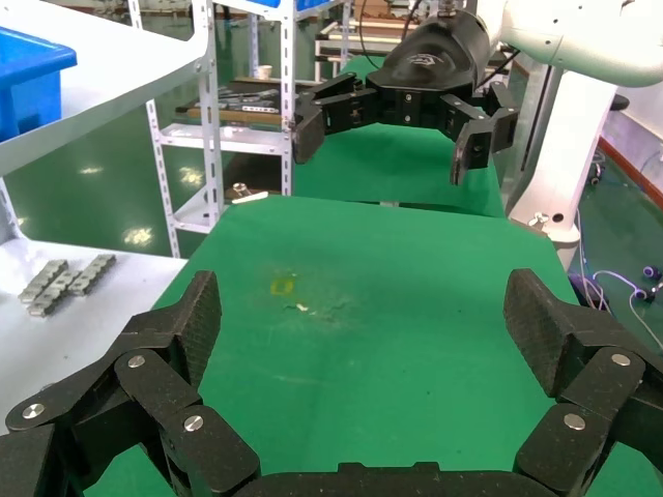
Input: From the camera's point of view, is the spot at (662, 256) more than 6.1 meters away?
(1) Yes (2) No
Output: 2
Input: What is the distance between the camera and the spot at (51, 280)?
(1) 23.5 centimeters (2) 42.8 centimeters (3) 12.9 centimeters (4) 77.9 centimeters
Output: 4
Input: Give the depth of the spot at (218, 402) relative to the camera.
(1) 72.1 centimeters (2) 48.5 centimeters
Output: 2
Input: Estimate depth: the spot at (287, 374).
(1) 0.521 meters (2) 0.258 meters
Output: 1
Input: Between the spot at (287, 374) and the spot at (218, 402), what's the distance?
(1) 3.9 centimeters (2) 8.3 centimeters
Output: 2
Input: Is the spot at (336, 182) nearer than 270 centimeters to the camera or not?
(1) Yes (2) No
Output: 1
